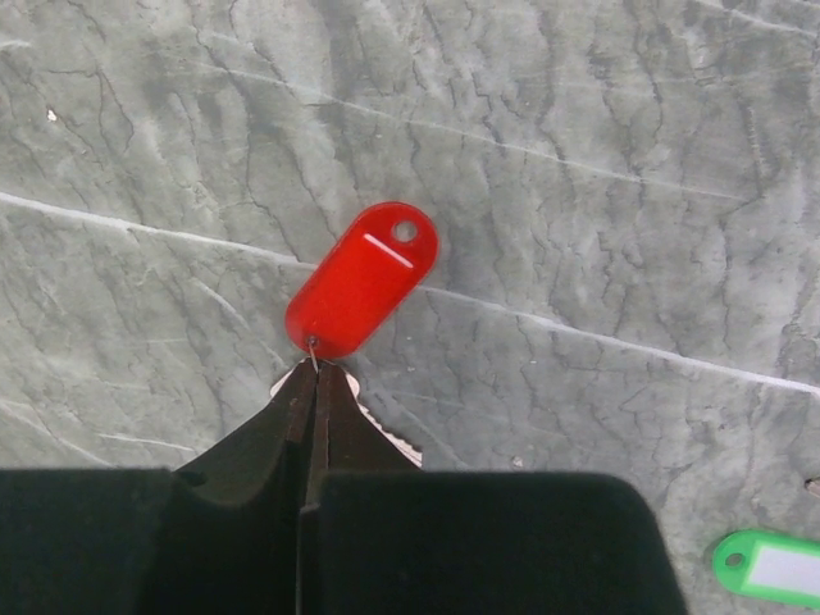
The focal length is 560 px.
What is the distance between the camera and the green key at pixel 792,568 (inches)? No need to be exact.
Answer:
Approx. 7 inches
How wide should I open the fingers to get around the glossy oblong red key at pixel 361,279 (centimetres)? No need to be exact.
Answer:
Approx. 2 centimetres
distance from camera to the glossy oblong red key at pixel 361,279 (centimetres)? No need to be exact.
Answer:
Approx. 14 centimetres
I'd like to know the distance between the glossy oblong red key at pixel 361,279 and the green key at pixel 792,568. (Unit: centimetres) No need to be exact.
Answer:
Approx. 17 centimetres
